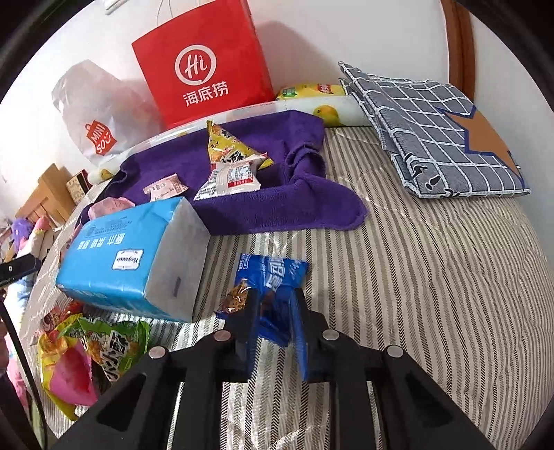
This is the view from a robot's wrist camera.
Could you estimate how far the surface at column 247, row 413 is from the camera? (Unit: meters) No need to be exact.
0.10 meters
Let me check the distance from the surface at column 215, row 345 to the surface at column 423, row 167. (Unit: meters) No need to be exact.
0.22 meters
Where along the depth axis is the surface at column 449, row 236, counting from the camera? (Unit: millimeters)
144 millimeters
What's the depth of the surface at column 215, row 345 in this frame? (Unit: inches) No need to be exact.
3 inches
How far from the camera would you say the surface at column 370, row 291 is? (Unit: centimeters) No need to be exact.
13 centimeters
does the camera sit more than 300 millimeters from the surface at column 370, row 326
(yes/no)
No
